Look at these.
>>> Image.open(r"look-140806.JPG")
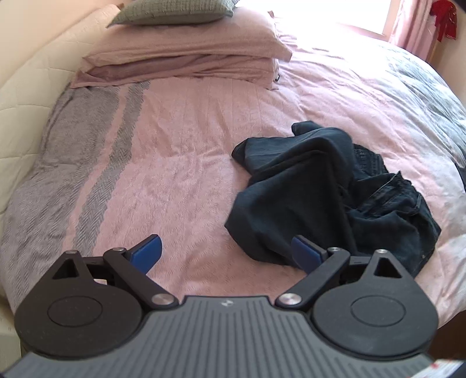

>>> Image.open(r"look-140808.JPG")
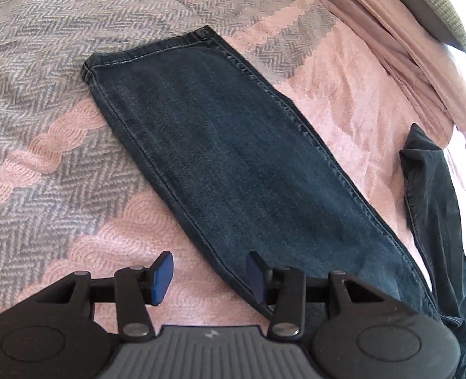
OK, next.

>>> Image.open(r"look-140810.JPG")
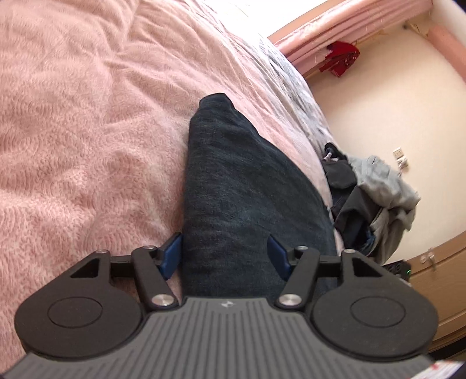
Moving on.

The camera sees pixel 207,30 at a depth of 41 centimetres.
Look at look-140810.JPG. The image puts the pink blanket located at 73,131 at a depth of 12 centimetres.
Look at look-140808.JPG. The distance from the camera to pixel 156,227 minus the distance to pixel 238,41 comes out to -11 centimetres.
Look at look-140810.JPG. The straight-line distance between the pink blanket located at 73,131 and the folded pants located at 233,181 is 13 centimetres.
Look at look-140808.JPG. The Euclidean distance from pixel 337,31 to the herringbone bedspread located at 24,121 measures 50 centimetres.
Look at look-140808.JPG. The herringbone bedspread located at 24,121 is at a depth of 16 centimetres.
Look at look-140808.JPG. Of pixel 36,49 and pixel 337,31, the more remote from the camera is pixel 337,31.
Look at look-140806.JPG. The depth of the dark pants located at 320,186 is 32 centimetres.
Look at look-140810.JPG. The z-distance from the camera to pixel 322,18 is 137 centimetres.
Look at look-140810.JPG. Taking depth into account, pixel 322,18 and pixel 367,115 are 100 centimetres apart.
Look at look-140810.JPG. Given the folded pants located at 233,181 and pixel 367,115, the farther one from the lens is pixel 367,115.
